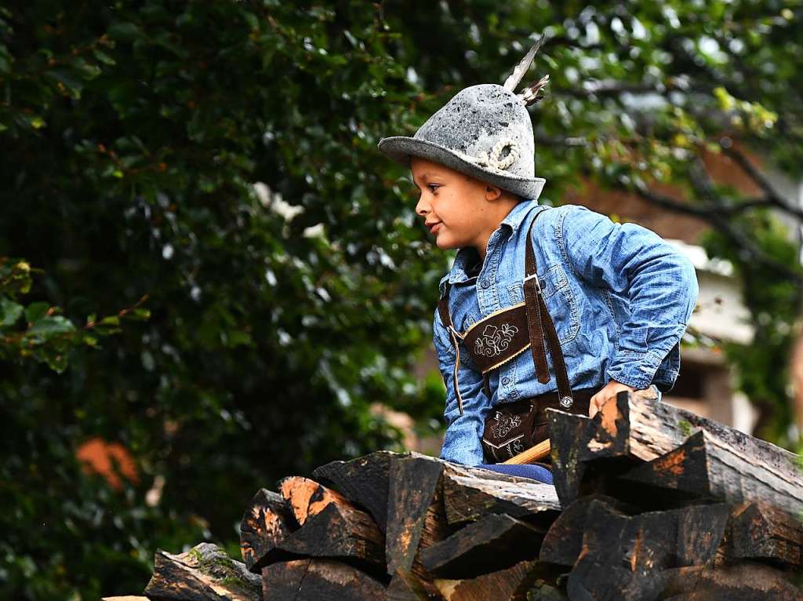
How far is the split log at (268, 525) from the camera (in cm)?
548.4
